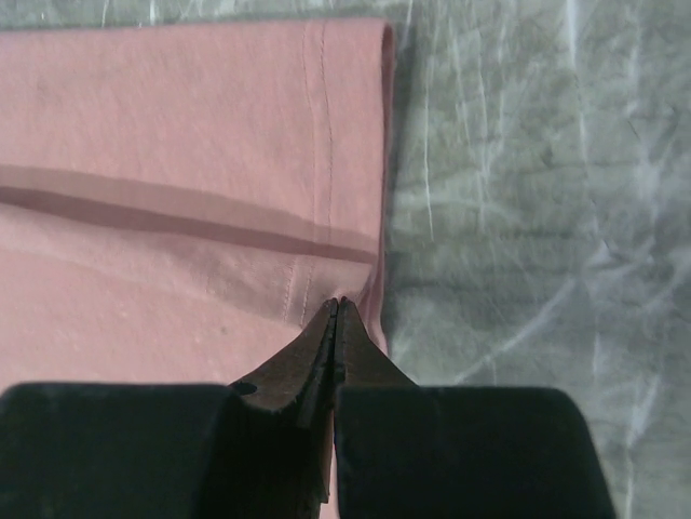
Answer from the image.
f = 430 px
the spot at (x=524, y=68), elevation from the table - 0 cm
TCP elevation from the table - 2 cm
